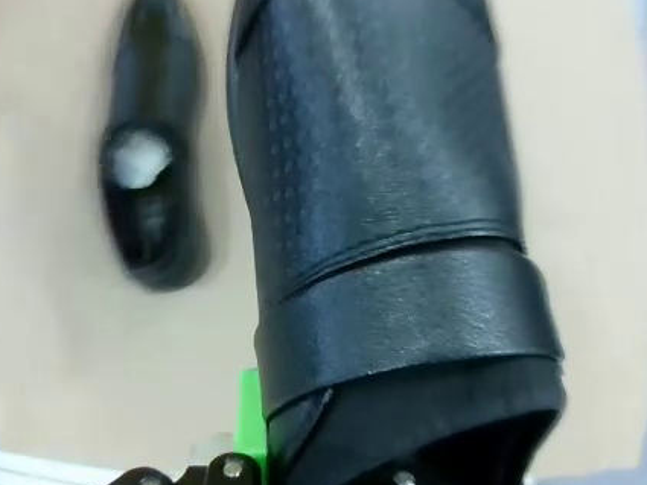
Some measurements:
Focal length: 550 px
Operator: how far away is point x=116, y=25 from the camera in this shot
Robot: In this image, the depth of point x=116, y=25 is roughly 464 millimetres.
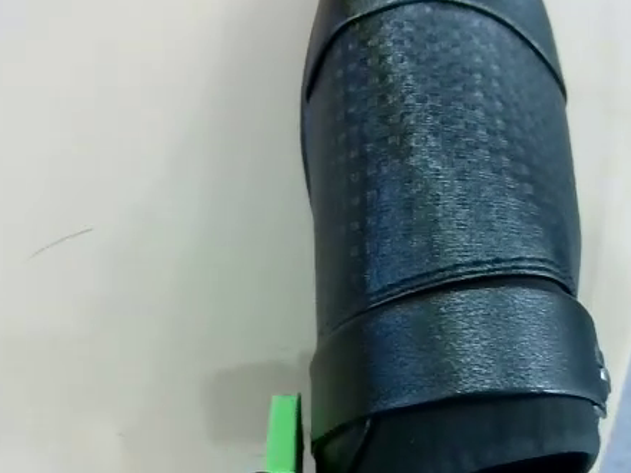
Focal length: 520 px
Operator: how far away is point x=531, y=331 from the camera in this shot
Robot: In this image, the depth of point x=531, y=331 is roughly 94 millimetres.
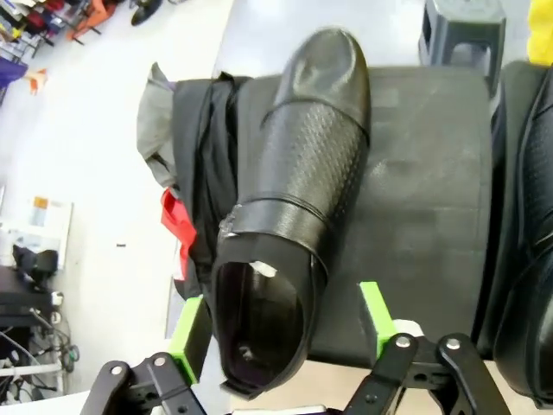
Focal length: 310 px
Operator: how far away is point x=309, y=378 from the camera in this shot
Robot: In this image, the depth of point x=309, y=378 is roughly 323 millimetres.
